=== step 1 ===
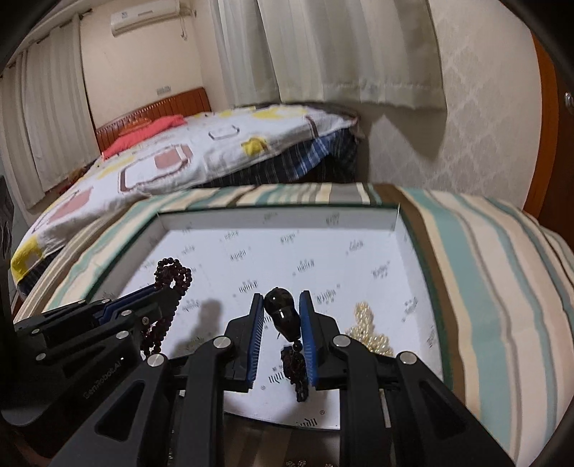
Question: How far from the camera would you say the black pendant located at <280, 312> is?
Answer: 10.8 centimeters or so.

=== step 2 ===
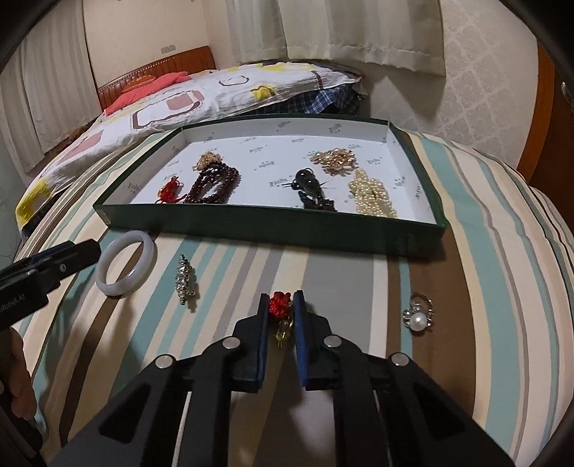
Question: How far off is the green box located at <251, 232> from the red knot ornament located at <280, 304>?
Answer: Close to 6.5 centimeters.

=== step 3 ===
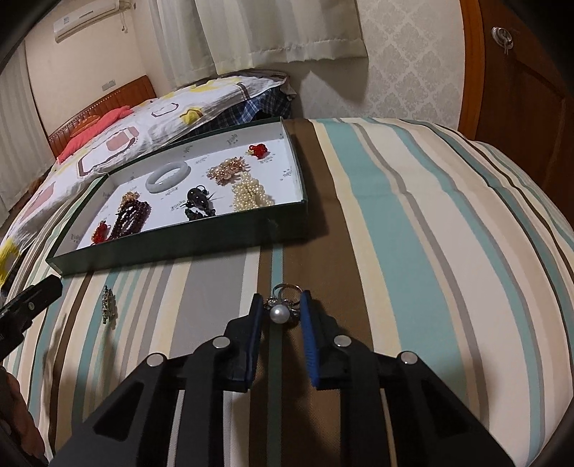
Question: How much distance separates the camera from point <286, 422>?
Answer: It's roughly 8.5 centimeters from the lens.

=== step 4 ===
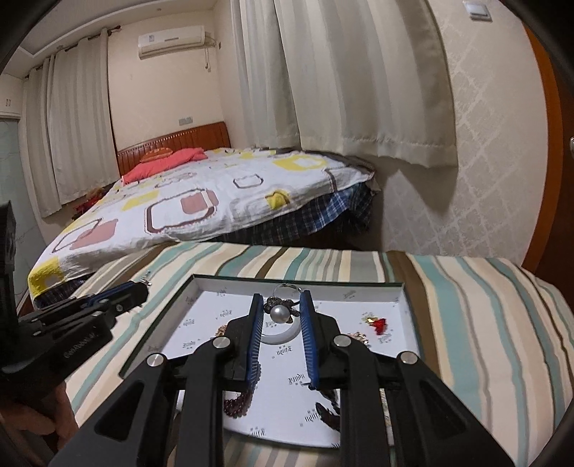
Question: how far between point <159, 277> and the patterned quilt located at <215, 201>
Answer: ~39.7 centimeters

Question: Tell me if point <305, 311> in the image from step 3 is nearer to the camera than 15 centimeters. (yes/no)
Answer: Yes.

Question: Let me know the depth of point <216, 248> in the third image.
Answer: It's roughly 16.4 centimeters from the lens.

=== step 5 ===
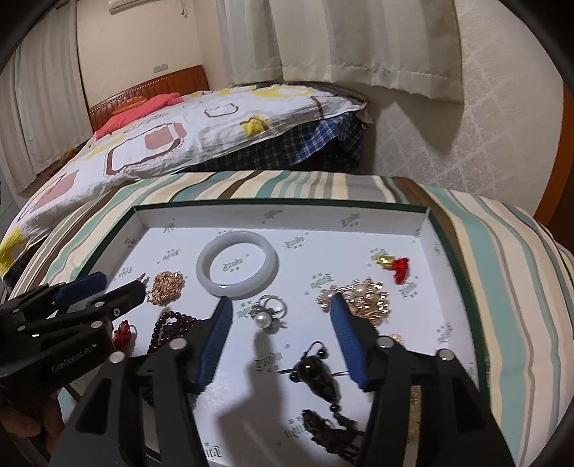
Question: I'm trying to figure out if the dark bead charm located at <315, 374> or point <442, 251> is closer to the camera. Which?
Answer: Should be the dark bead charm located at <315, 374>.

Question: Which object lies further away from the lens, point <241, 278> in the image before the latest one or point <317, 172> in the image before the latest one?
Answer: I think point <317, 172> in the image before the latest one.

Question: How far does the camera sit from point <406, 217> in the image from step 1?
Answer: Maybe 19.8 centimeters.

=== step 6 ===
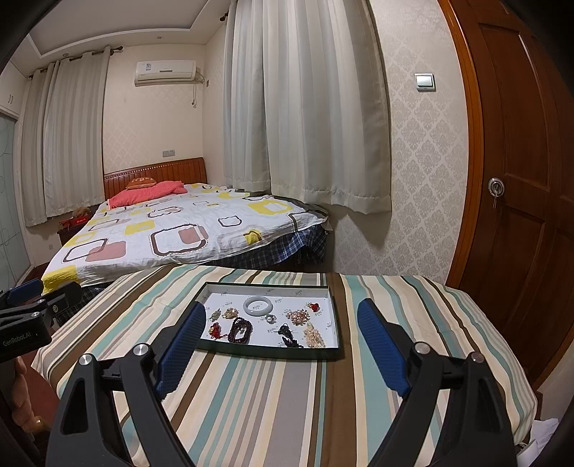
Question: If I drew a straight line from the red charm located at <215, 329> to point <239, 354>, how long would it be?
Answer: I'd say 8.8 centimeters.

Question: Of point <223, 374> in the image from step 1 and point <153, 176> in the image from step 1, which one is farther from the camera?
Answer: Point <153, 176> in the image from step 1 is further.

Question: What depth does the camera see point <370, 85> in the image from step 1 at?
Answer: Maybe 59.4 centimeters.

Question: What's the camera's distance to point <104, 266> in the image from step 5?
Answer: 18.4 centimeters, roughly.

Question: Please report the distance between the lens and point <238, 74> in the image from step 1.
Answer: 108.0 centimeters from the camera.

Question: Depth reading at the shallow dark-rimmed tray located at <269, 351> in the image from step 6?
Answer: I'd estimate 36.1 centimeters.

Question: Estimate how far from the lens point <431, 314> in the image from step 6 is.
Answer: 43.8 centimeters.

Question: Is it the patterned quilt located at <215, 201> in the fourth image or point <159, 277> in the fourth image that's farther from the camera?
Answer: The patterned quilt located at <215, 201> in the fourth image is further.

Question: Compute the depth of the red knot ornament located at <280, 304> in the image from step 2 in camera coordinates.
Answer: Maybe 10.9 centimeters.

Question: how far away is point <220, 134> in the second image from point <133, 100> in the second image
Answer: They're about 197.4 centimeters apart.

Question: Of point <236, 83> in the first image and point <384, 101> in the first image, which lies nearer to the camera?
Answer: I'd say point <384, 101> in the first image.

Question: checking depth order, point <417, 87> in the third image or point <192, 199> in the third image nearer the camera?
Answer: Point <192, 199> in the third image is closer to the camera.

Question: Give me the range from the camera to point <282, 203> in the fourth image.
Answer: It's 74.5 centimeters away.

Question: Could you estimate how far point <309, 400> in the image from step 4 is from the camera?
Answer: It's roughly 18.5 centimeters from the lens.

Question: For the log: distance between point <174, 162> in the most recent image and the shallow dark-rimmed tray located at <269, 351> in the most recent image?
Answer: Estimated: 284.3 centimeters.

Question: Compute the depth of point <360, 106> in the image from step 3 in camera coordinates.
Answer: Close to 66.6 centimeters.

